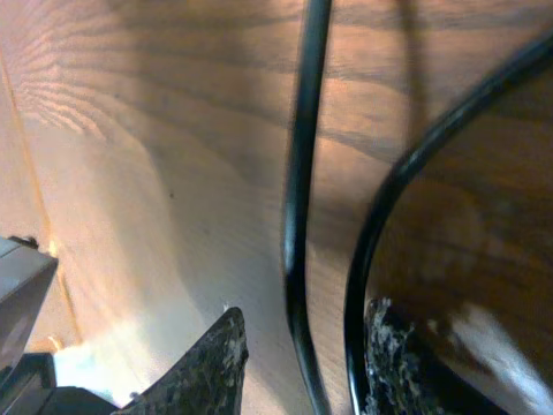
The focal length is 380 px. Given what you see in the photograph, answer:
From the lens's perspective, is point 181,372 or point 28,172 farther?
point 28,172

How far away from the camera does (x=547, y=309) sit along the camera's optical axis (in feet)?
0.204

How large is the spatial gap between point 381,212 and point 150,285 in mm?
212

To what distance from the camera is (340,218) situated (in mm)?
97

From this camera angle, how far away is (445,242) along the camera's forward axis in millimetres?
75

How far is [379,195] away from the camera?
85mm

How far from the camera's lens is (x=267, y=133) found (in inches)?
4.44

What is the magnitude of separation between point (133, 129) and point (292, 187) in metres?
0.132

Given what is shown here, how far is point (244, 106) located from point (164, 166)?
0.080 m

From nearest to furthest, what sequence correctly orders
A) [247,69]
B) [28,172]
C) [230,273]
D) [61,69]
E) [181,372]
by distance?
[181,372] < [247,69] < [230,273] < [61,69] < [28,172]

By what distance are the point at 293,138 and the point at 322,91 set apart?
0.67 inches

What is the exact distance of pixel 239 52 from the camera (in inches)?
4.48

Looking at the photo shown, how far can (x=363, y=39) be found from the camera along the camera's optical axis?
0.256 feet

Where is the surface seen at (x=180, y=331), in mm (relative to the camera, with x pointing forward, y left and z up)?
(231, 58, -76)

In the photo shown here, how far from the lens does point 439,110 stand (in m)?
0.069

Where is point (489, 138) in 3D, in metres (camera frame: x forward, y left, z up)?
(0.063, -0.037, 0.012)

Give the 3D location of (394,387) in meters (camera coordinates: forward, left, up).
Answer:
(0.074, -0.024, -0.036)

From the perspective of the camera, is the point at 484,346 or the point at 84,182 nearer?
the point at 484,346

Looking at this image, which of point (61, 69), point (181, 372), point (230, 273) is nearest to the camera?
point (181, 372)

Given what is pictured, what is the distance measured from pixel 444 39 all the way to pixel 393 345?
0.058 meters

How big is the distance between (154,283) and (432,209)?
0.689 feet

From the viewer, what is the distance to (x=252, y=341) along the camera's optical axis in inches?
6.16

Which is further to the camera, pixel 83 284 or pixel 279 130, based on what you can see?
pixel 83 284
